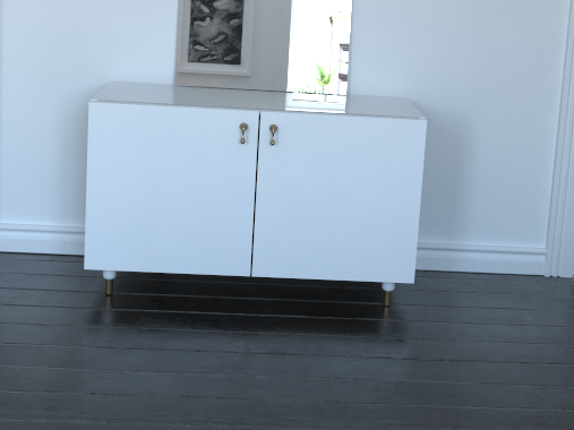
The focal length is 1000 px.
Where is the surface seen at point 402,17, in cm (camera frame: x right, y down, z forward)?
(47, -81, 400)

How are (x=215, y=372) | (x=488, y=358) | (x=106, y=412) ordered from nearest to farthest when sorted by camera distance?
1. (x=106, y=412)
2. (x=215, y=372)
3. (x=488, y=358)

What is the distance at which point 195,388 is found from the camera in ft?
9.95

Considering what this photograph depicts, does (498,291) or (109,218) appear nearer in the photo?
(109,218)

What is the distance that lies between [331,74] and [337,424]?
1.63 metres

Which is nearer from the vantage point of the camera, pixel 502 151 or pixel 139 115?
pixel 139 115

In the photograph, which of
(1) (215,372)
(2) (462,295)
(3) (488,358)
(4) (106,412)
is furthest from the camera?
(2) (462,295)

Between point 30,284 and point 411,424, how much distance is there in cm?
167

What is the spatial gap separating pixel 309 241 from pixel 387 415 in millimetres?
897

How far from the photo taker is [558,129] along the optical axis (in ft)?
13.5

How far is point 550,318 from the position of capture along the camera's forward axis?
3.77 metres

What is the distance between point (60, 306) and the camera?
3.64 meters

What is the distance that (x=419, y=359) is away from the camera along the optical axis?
3.33 metres

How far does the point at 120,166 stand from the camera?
3.57 meters

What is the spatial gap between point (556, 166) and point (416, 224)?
860 mm

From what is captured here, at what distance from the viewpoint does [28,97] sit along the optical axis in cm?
406

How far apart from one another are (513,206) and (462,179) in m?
0.25

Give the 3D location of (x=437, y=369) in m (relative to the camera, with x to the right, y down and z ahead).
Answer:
(0.49, 0.49, 3.26)

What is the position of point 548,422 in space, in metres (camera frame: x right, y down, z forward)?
(0.76, 0.60, 2.93)

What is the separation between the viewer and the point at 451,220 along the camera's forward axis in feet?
13.9

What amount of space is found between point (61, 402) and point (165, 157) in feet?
3.28

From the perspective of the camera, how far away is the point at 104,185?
141 inches
